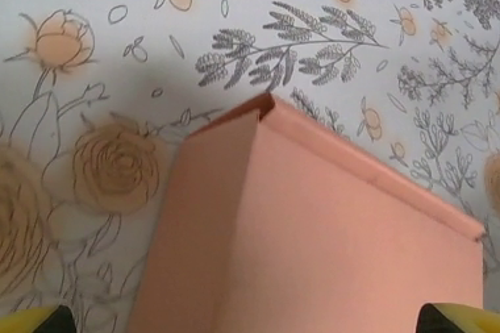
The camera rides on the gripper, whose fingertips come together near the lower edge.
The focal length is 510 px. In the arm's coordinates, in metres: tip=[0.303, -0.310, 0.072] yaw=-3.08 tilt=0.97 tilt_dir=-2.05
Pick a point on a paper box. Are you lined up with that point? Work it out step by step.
Paper box: pixel (298, 259)
Spot straight below the gripper: (181, 328)
Error right in the picture ~ 0.027 m
Error up in the picture ~ 0.014 m
Picture right, in the arm's axes = (cos(yaw), sin(yaw)) = (cos(-3.08), sin(-3.08)) = (-0.998, -0.062)
Picture up, in the arm's axes = (-sin(yaw), cos(yaw)) = (0.062, -0.998)
Move = error right * picture right + error up * picture up = 0.027 * (-0.998, -0.062) + 0.014 * (0.062, -0.998) = (-0.026, -0.016) m
New position = tip + move = (0.303, -0.310) + (-0.026, -0.016) = (0.277, -0.326) m
Length of the move = sqrt((-0.026)**2 + (-0.016)**2) = 0.031 m
Lined up (within 0.02 m)? 0.031 >= 0.02, so no
